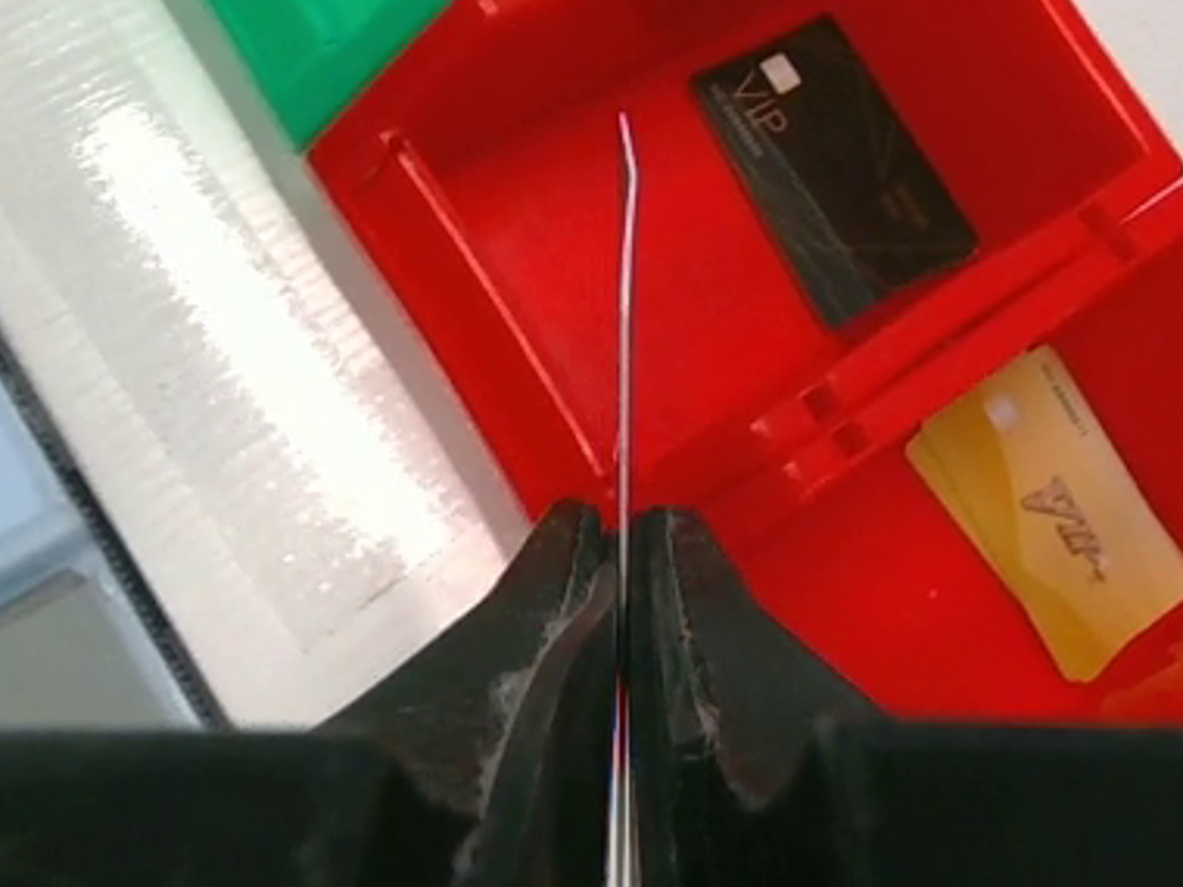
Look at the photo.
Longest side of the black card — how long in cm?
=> roughly 8.1 cm
